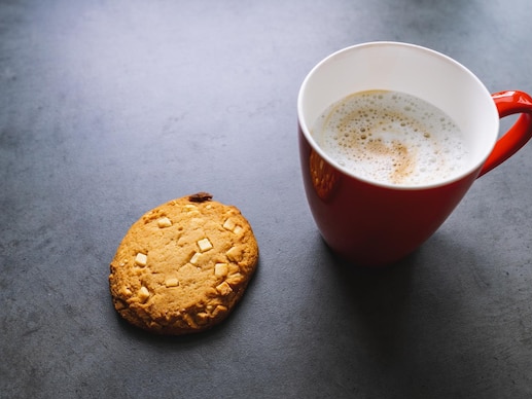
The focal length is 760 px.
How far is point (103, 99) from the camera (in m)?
0.471
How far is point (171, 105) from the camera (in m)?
0.470
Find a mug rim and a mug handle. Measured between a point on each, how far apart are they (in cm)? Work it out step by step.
Mug rim: at (371, 181), depth ≈ 32.0 cm
Mug handle: at (517, 130), depth ≈ 35.8 cm
Difference in the image plane ≈ 7.5 cm
Depth difference = 35.8 − 32.0 = 3.8 cm
Straight-line distance = √(difference in the image plane² + depth difference²) = √(7.5² + 3.8²) = 8.4 cm
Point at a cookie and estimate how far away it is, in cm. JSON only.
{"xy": [183, 265], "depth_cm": 38.6}
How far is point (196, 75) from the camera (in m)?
0.489
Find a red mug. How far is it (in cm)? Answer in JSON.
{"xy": [386, 205], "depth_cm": 32.8}
